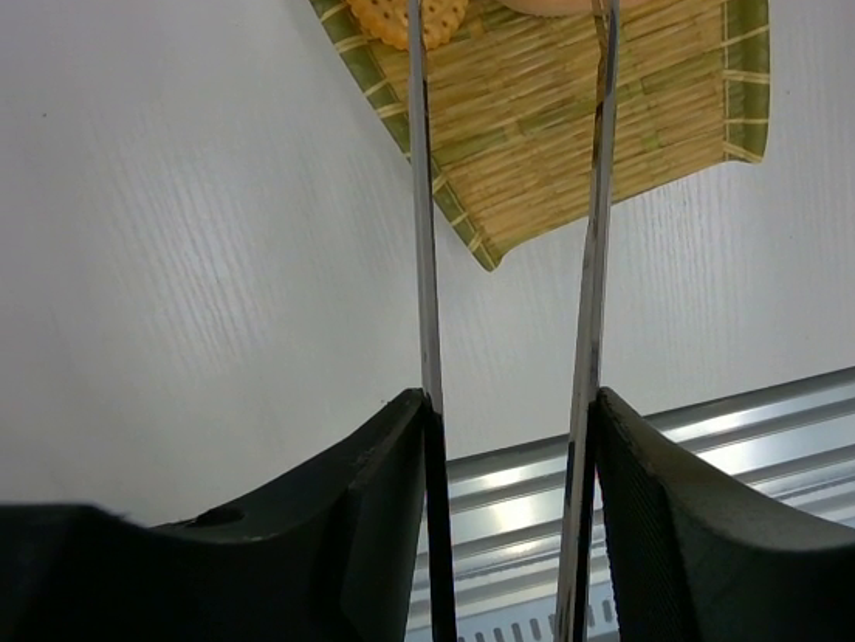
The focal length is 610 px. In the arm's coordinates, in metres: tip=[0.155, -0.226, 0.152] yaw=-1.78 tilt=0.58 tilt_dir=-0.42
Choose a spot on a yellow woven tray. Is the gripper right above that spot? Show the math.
Yellow woven tray: pixel (515, 76)
Spot straight below the gripper: (469, 274)
Error right in the picture ≈ 0.019 m
Error up in the picture ≈ 0.086 m
Picture right, in the arm's axes = (cos(yaw), sin(yaw)) = (cos(-1.78), sin(-1.78)) = (-0.208, -0.978)
Picture up, in the arm's axes = (-sin(yaw), cos(yaw)) = (0.978, -0.208)
Move = error right × picture right + error up × picture up = 0.019 × (-0.208, -0.978) + 0.086 × (0.978, -0.208) = (0.080, -0.036) m
Goal = tip + move = (0.155, -0.226) + (0.080, -0.036) = (0.235, -0.262) m
Length of the move = √(0.080² + (-0.036)²) = 0.088 m
Lined up (within 0.02 m)? 0.088 ≥ 0.02, so no
